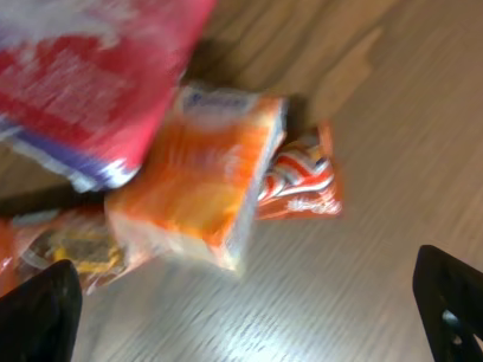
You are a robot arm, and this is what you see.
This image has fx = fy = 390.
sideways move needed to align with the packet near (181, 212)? left by 0.9 in
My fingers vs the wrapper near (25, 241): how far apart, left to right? left by 3.7 in
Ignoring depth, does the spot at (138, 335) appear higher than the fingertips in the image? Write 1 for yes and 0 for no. 0
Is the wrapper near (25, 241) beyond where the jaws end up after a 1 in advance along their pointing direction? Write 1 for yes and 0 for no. 1
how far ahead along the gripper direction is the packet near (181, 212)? approximately 2.1 in
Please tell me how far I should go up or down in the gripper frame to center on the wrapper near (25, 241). down by 1.4 in
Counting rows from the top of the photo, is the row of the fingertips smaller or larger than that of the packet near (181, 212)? larger
